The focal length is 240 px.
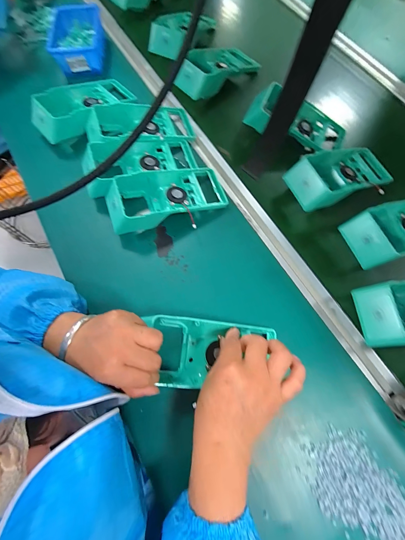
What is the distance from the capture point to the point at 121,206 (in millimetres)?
350

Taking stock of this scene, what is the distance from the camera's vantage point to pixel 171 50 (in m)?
0.566

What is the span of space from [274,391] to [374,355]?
0.201m

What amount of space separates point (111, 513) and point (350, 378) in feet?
1.010

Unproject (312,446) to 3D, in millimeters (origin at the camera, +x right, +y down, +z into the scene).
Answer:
(135, 217, 297)

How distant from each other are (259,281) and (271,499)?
0.873ft

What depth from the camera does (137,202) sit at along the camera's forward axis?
0.418 meters

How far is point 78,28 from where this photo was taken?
20.78 inches

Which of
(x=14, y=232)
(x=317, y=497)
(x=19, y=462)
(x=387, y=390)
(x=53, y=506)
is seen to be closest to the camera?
(x=53, y=506)

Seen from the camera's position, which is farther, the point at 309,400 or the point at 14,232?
the point at 14,232

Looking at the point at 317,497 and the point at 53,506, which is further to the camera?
the point at 317,497

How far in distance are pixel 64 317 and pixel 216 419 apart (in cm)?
20.4

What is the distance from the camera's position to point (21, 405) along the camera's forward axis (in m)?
0.183

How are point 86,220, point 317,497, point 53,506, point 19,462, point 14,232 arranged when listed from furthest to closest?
point 14,232 > point 86,220 > point 317,497 > point 19,462 > point 53,506

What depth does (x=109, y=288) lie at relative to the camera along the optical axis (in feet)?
1.182

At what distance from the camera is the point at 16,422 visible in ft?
0.657

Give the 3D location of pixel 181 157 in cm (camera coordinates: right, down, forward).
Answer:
(-4.1, -21.3, 45.6)

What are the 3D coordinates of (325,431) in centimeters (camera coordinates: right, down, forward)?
(15.5, 20.4, 30.4)

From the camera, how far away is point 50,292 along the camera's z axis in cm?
30.9

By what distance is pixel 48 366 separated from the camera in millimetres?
221

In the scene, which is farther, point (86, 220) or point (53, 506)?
point (86, 220)

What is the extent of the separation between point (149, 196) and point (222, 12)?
3.485 feet

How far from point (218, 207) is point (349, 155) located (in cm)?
26.3
